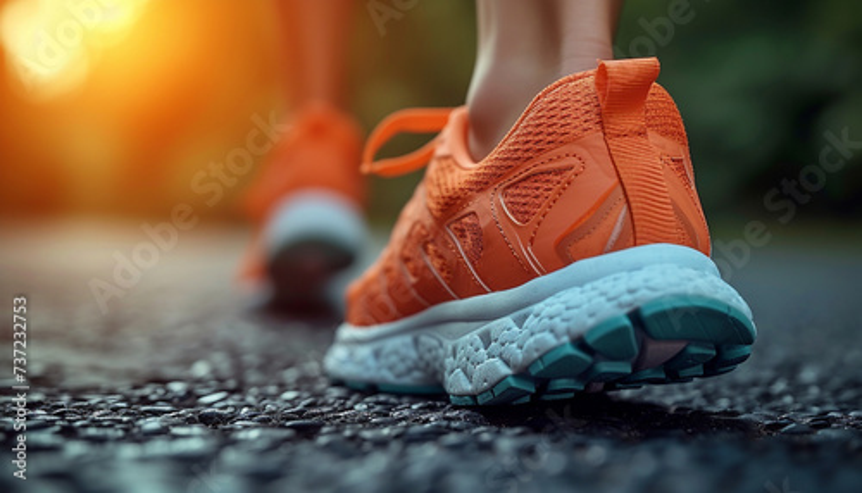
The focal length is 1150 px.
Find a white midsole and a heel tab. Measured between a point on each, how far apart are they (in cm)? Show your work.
White midsole: pixel (521, 321), depth: about 51.0 cm
Heel tab: pixel (635, 145), depth: about 51.0 cm
Offset in the image plane: about 9.3 cm
Depth offset = 51.0 - 51.0 = 0.0 cm
Distance = sqrt(offset in the image plane^2 + depth offset^2) = sqrt(9.3^2 + 0.0^2) = 9.3 cm
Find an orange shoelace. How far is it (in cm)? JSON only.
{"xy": [399, 128], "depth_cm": 65.8}
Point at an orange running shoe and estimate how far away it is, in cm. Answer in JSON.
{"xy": [545, 255], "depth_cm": 51.2}
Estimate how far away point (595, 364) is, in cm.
47.5
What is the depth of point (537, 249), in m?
0.515
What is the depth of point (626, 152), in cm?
50.7
